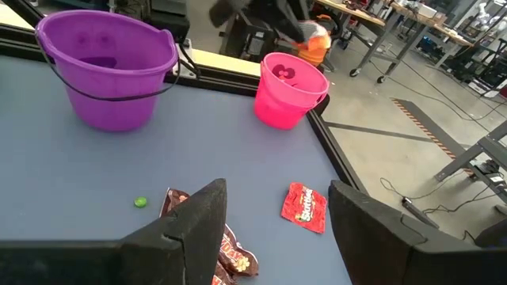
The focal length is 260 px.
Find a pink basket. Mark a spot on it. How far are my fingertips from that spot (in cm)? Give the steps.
Where the fingertips would meet: pixel (280, 188), depth ≈ 10.9 cm
Pink basket: pixel (287, 91), depth ≈ 48.3 cm
Ahead = object depth - fingertip depth = 48.3 - 10.9 = 37.4 cm
Right of the fingertips ≈ 4.9 cm
Down from the fingertips ≈ -11.8 cm
Straight-line distance = √(ahead² + right² + down²) = √(37.4² + 4.9² + (-11.8)²) = 39.5 cm
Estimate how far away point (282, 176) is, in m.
0.47
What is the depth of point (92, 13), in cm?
36.7
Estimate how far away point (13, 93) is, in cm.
38.5
